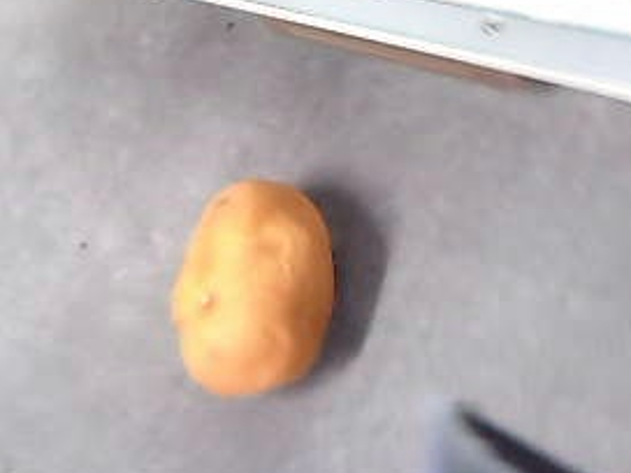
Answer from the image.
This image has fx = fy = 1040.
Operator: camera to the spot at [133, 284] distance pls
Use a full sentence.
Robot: The spot at [133, 284] has a depth from the camera of 19.7in.
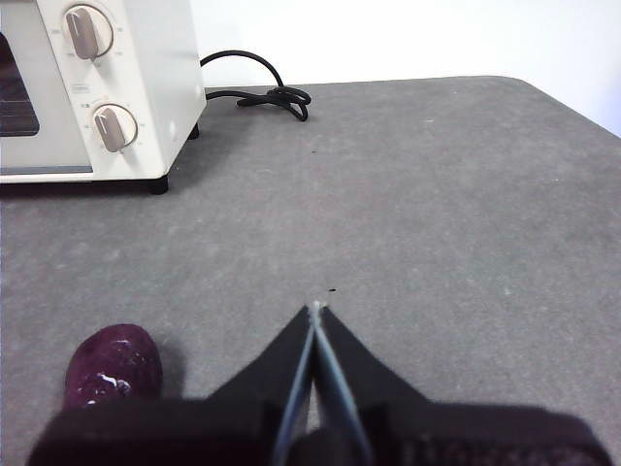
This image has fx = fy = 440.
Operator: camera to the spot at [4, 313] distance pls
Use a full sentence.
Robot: The spot at [4, 313] has a depth from the camera of 11.7in.
